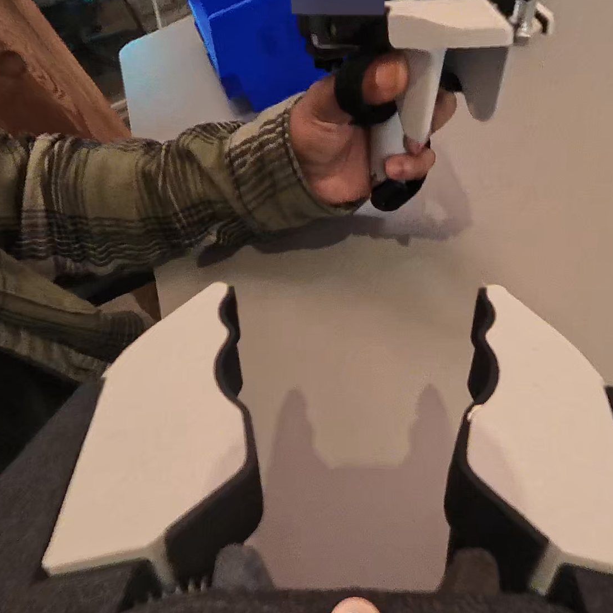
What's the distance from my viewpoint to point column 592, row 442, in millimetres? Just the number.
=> 70
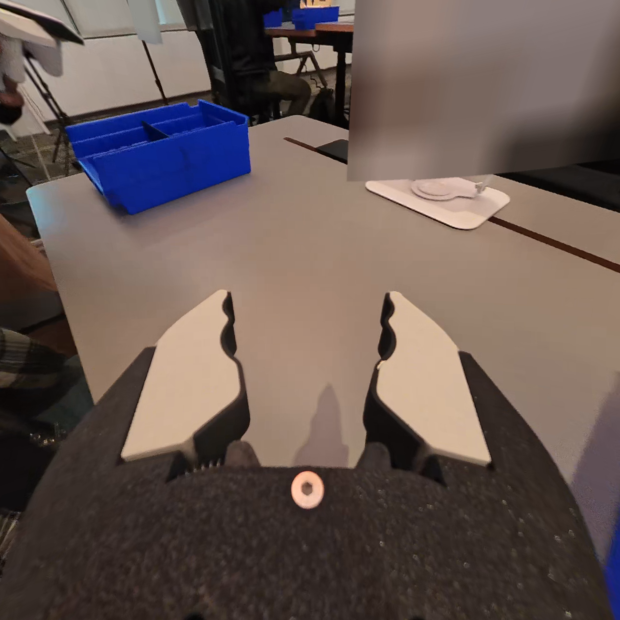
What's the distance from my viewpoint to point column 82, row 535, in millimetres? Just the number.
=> 46
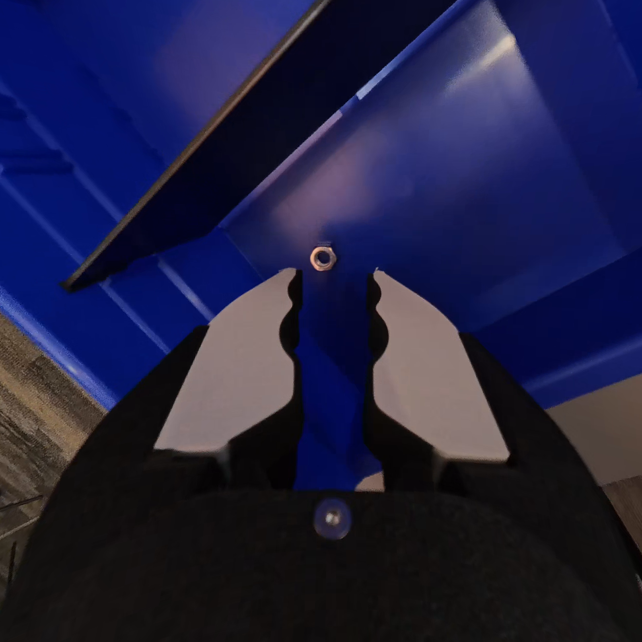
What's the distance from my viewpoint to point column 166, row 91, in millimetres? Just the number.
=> 152
